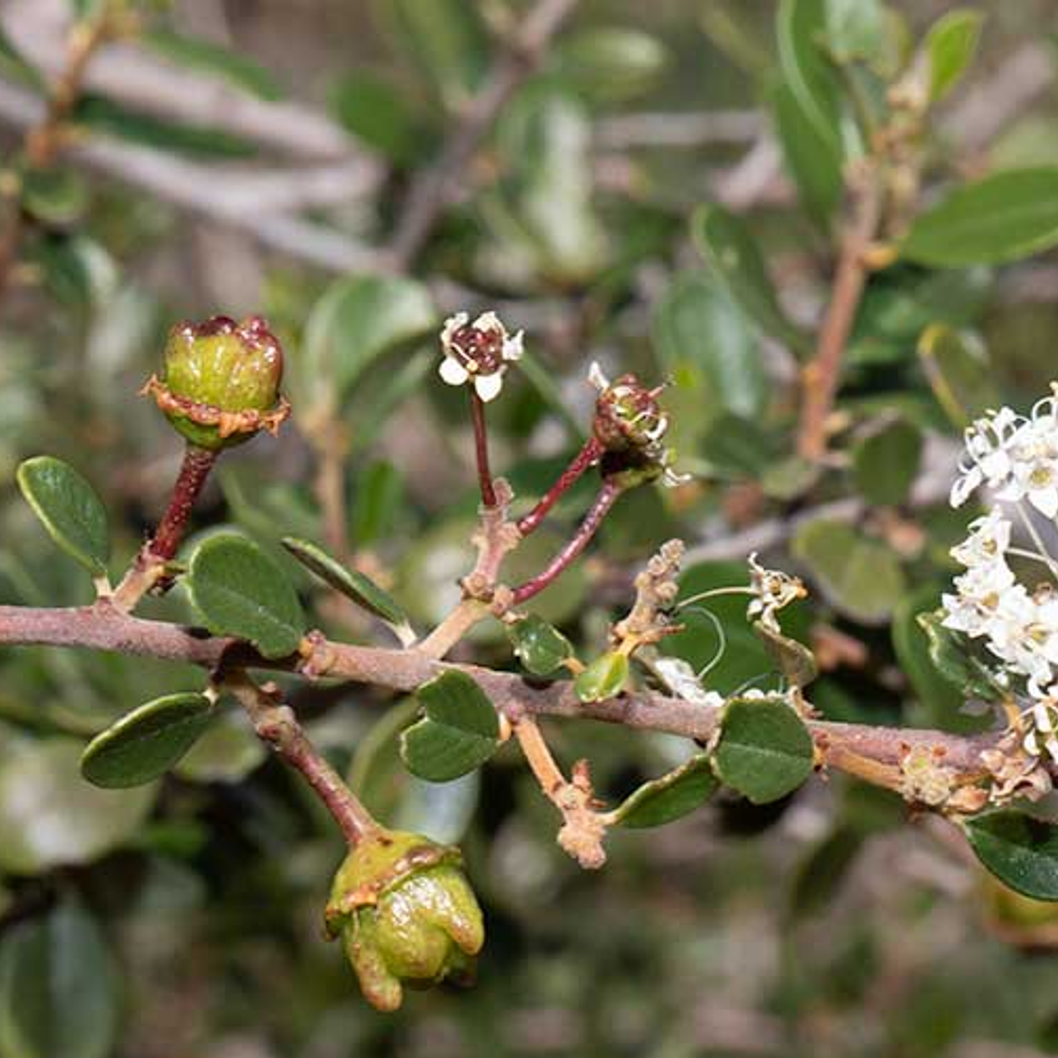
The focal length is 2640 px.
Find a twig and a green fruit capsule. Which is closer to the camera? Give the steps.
Twig: at (838, 314), depth ≈ 13.5 cm
Green fruit capsule: at (404, 916), depth ≈ 10.0 cm
Depths: 10.0 < 13.5
Closer: green fruit capsule
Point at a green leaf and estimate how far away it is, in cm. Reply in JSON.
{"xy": [1002, 217], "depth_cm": 13.3}
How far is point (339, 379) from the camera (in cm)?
13.6
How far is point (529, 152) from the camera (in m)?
0.161
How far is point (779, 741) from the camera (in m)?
0.102
